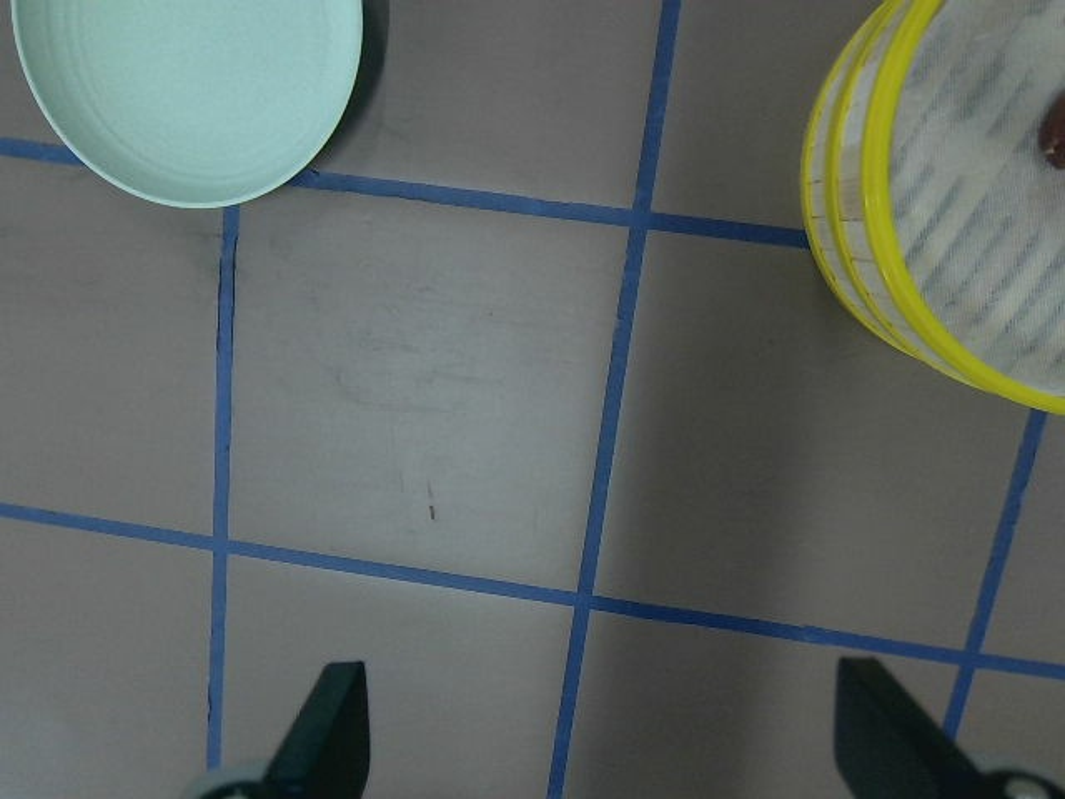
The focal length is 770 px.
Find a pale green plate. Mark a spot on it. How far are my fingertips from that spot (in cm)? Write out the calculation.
Where the fingertips would meet: pixel (596, 678), depth ≈ 16.0 cm
Pale green plate: pixel (197, 104), depth ≈ 44.6 cm
Ahead = object depth − fingertip depth = 44.6 − 16.0 = 28.6 cm
Right of the fingertips ≈ -21.1 cm
Down from the fingertips ≈ -22.9 cm
Straight-line distance = √(ahead² + right² + down²) = √(28.6² + (-21.1)² + (-22.9)²) = 42.3 cm
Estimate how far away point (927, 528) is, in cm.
45.8
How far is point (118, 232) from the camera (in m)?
0.470
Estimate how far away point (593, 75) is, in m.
0.425
